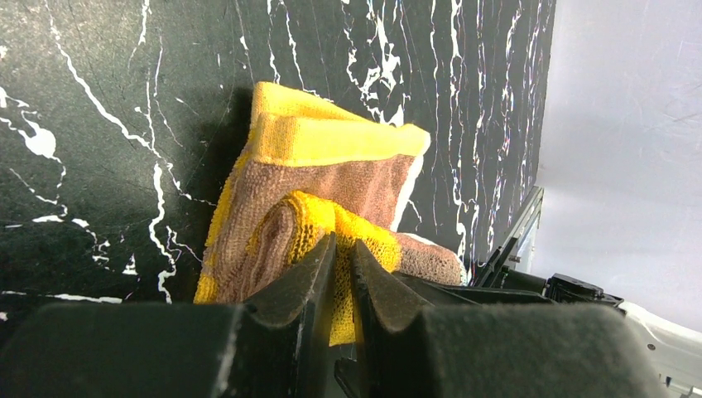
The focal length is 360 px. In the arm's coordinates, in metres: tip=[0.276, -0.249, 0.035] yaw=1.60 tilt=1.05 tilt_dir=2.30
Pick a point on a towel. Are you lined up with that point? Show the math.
Towel: at (329, 155)
Going straight down, the gripper lands at: (294, 234)
Offset right in the image ≈ -0.008 m (as if seen from straight overhead; perspective puts the point's pixel right of the landing spot)
Offset up in the image ≈ 0.039 m
Image right, in the arm's axes = (cos(yaw), sin(yaw)) = (cos(1.60), sin(1.60)) = (-0.029, 1.000)
Image up, in the arm's axes = (-sin(yaw), cos(yaw)) = (-1.000, -0.029)
Move = offset right × image right + offset up × image up = -0.008 × (-0.029, 1.000) + 0.039 × (-1.000, -0.029) = (-0.039, -0.009) m
New position = tip + move = (0.276, -0.249) + (-0.039, -0.009) = (0.237, -0.258) m
Length of the move = √((-0.039)² + (-0.009)²) = 0.040 m
Lined up (within 0.02 m)? 0.040 ≥ 0.02, so no
